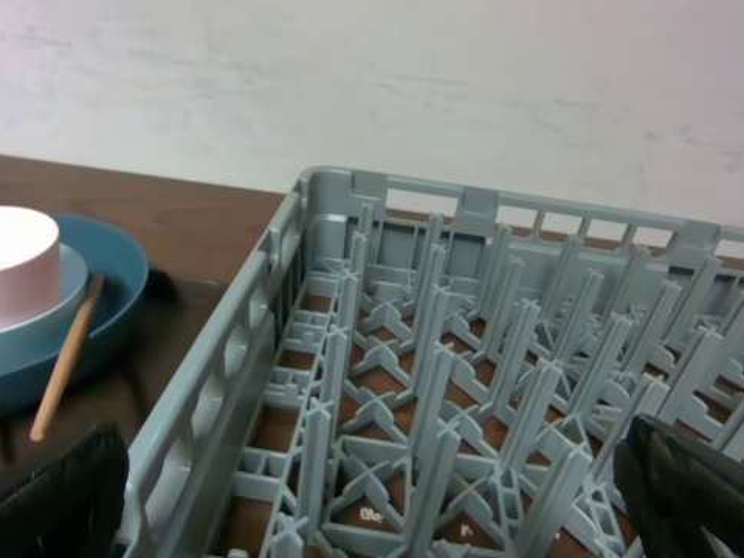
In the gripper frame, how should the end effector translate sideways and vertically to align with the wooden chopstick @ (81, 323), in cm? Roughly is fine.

16 centimetres left, 7 centimetres down.

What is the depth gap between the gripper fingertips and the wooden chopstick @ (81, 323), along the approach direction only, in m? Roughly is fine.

0.17 metres.

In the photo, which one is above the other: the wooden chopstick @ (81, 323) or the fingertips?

The wooden chopstick @ (81, 323).

